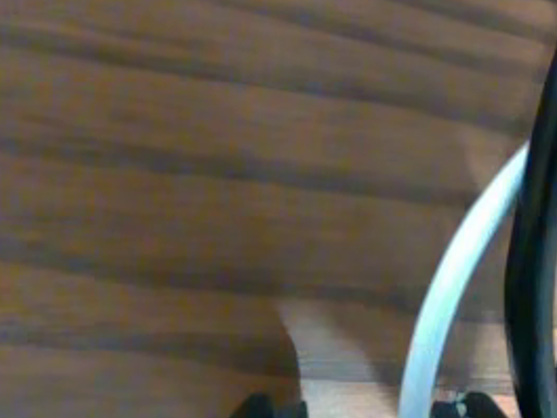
estimated depth of the surface at (108, 385) ... 9.1 cm
the surface at (501, 377) camera distance ... 10.3 cm
camera range to the surface at (125, 223) ... 8.7 cm
the surface at (177, 213) z-depth ... 8.8 cm
lens-to-surface at (419, 9) distance ... 8.8 cm
range to the surface at (417, 406) ... 9.5 cm
